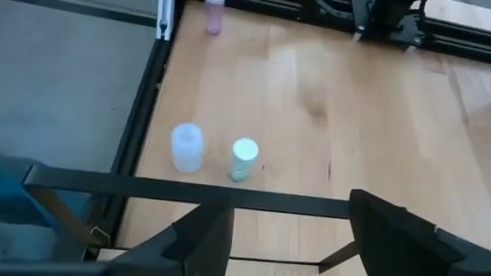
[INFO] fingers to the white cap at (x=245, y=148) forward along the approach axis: 0.19 m.
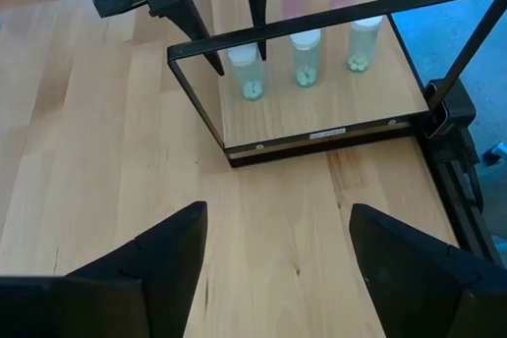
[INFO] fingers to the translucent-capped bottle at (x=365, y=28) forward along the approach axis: 0.20 m.
